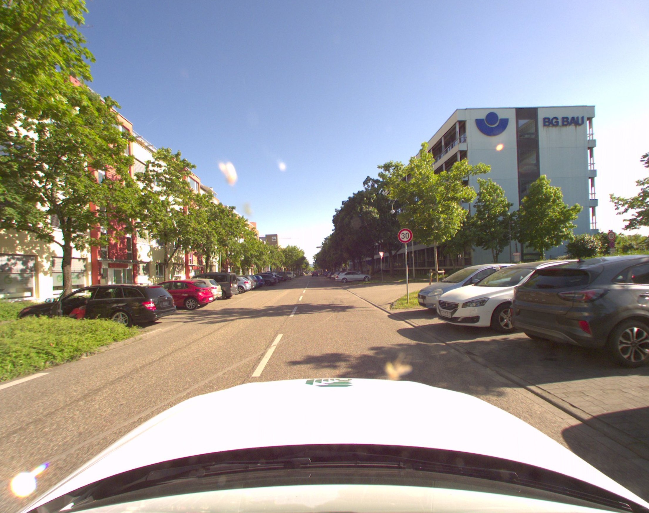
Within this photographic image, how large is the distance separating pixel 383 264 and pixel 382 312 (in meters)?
68.9

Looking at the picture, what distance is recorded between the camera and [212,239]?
31000 millimetres

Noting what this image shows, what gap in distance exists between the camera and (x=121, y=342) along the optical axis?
7.08 metres

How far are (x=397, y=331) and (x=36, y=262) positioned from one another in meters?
22.7

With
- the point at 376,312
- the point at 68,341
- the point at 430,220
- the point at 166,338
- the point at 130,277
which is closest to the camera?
the point at 68,341

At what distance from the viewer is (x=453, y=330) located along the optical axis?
22.4 feet

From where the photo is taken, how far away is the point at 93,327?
22.4 ft

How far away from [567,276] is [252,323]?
8007 mm

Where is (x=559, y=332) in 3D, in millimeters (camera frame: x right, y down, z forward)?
(3585, 1145, 4299)

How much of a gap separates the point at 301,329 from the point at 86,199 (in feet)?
43.6

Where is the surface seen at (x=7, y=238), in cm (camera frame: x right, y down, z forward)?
(-1792, -97, 1626)

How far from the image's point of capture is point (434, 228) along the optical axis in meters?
13.3

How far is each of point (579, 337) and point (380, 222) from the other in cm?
2817

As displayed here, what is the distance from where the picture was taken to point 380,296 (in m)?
16.0

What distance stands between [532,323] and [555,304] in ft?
1.76

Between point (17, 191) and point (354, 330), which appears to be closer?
point (354, 330)

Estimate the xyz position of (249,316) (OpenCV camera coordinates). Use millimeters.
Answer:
(-2865, 2261, 10841)

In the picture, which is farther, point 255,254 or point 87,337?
point 255,254

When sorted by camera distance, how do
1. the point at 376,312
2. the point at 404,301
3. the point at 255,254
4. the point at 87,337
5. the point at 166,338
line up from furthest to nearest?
the point at 255,254 > the point at 404,301 > the point at 376,312 > the point at 166,338 > the point at 87,337

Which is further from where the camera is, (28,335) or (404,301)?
(404,301)

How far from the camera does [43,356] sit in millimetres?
5592

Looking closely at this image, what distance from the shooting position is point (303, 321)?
8.95m

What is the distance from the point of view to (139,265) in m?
28.6
